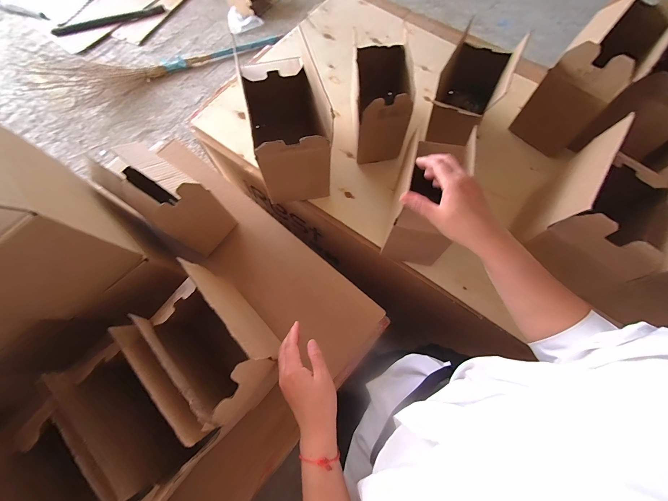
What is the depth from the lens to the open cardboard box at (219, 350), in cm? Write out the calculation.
Edge pixels: (178, 259), (272, 368)
Physical size across the view ≈ 22.7 cm
Size in pixels = sqrt((272 - 178)^2 + (368 - 259)^2) = 144 px
Focal length ≈ 280 px
Depth = focal length * physical size / size in pixels = 280 * 22.7 / 144 = 44.1 cm
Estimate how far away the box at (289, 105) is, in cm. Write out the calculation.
Edge pixels: (298, 27), (329, 181)
Physical size across the view ≈ 32.9 cm
Size in pixels = sqrt((329 - 298)^2 + (181 - 27)^2) = 157 px
Depth = focal length * physical size / size in pixels = 280 * 32.9 / 157 = 58.7 cm
